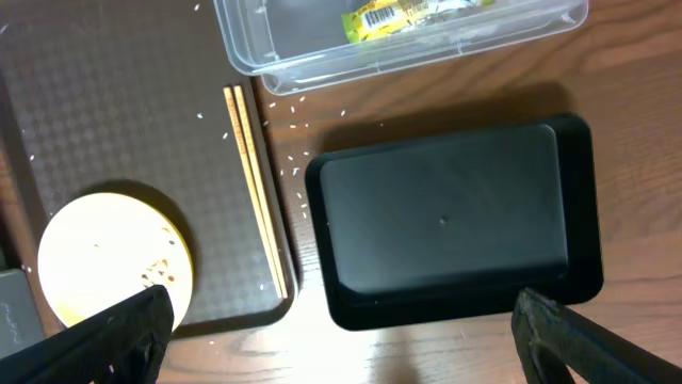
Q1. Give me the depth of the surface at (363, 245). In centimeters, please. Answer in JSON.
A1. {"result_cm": 38.1}

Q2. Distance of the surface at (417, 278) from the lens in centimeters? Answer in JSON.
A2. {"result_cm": 38.2}

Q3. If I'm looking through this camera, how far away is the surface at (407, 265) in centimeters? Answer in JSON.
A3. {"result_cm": 38.1}

